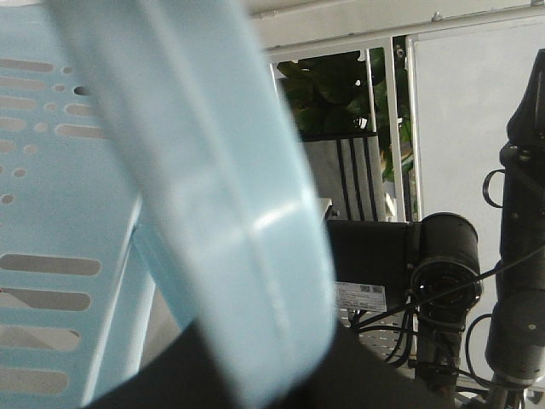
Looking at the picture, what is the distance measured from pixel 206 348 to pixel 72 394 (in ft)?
0.395

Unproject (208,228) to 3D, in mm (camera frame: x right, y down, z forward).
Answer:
(-9, 8, 73)

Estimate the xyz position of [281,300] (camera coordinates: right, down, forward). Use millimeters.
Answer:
(3, 20, 73)

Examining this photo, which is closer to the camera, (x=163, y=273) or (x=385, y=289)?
(x=163, y=273)

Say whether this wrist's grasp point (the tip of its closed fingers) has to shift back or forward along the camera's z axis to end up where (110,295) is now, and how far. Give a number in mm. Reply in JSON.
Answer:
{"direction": "forward", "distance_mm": 73}

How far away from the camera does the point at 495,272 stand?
0.394 m

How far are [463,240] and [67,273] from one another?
36.8 cm

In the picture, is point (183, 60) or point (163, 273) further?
point (163, 273)

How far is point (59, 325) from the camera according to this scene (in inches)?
7.30

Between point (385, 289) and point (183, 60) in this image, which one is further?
point (385, 289)

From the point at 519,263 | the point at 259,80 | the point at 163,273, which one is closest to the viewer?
the point at 259,80

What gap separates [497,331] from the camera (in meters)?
0.415

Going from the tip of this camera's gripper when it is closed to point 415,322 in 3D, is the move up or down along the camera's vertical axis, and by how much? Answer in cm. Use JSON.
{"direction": "down", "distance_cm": 12.0}

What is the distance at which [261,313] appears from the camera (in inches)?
2.84

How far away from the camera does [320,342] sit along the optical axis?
80 millimetres

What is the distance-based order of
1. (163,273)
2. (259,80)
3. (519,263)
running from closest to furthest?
(259,80) < (163,273) < (519,263)

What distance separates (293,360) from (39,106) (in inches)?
9.27

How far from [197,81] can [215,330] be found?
42 millimetres

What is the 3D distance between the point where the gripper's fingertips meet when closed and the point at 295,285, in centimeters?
5.1

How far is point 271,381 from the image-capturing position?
0.079 meters

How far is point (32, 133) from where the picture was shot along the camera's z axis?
0.790 feet

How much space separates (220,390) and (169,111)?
1.88 inches

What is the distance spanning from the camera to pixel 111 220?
0.682 feet

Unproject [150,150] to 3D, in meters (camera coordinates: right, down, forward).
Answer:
(-0.022, -0.007, 0.084)

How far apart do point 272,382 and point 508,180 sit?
1.212 feet

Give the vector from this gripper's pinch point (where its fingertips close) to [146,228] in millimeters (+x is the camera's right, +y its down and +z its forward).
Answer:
(-57, -9, 86)

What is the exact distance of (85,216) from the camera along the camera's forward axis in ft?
0.687
